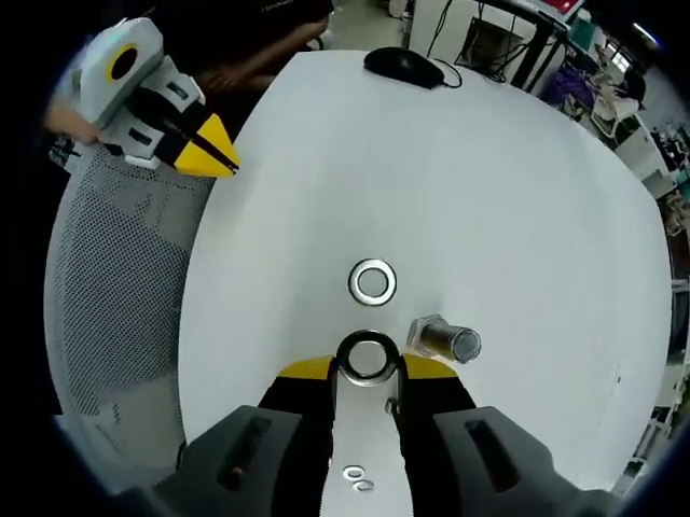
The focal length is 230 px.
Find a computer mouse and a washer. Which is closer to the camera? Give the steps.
Computer mouse: pixel (403, 65), depth ≈ 21.5 cm
Washer: pixel (377, 264), depth ≈ 17.4 cm
Comparison: 17.4 < 21.5
Closer to the camera: washer
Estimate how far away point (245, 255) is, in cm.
17.9
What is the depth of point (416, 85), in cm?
23.2
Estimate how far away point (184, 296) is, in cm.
17.1
